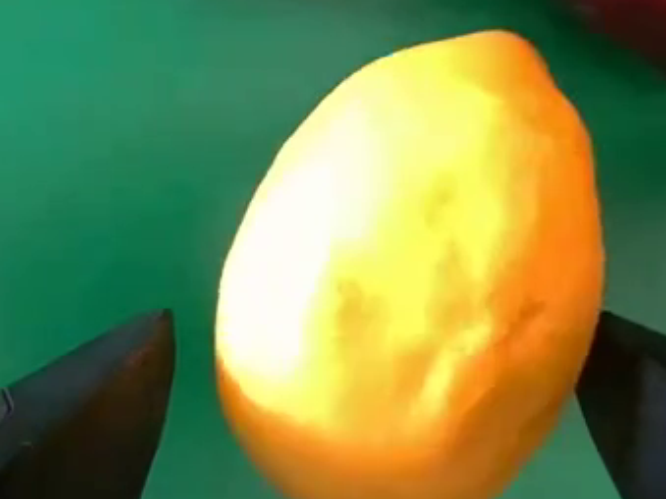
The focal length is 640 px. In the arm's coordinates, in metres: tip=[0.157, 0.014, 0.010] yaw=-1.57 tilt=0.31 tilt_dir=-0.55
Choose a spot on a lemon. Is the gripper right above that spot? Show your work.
Lemon: pixel (407, 287)
Going straight down, the gripper lands at: (391, 346)
Offset right in the picture ≈ -0.006 m, after correcting for the viewing angle (in raw pixels, the point is right of the landing spot)
Offset up in the picture ≈ 0.015 m
Picture right, in the arm's axes = (cos(yaw), sin(yaw)) = (cos(-1.57), sin(-1.57)) = (0.001, -1.000)
Picture up, in the arm's axes = (-sin(yaw), cos(yaw)) = (1.000, 0.001)
Move = offset right × picture right + offset up × picture up = -0.006 × (0.001, -1.000) + 0.015 × (1.000, 0.001) = (0.015, 0.006) m
New position = tip + move = (0.157, 0.014) + (0.015, 0.006) = (0.172, 0.020) m
Length of the move = √(0.015² + 0.006²) = 0.016 m
Lined up (within 0.02 m)? 0.016 < 0.02, so yes
